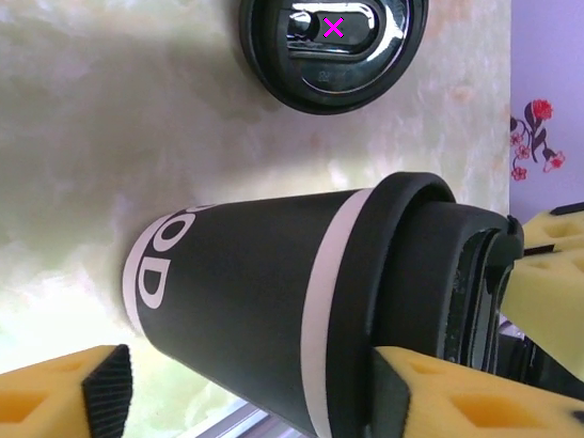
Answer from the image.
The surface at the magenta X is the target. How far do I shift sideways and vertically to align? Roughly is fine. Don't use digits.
right by one inch, then up by two inches
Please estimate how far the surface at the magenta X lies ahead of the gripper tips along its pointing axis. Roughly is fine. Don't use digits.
five inches
